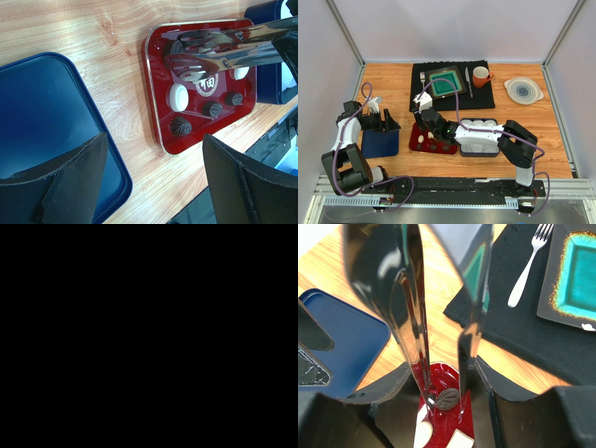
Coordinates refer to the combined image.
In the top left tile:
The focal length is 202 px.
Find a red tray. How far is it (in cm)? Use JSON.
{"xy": [154, 100], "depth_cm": 24.2}
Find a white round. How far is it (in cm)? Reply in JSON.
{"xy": [178, 97], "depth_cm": 27.1}
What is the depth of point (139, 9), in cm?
23.1
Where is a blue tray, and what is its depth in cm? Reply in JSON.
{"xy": [24, 126], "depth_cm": 17.8}
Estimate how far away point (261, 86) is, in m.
0.381
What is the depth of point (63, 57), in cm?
18.4
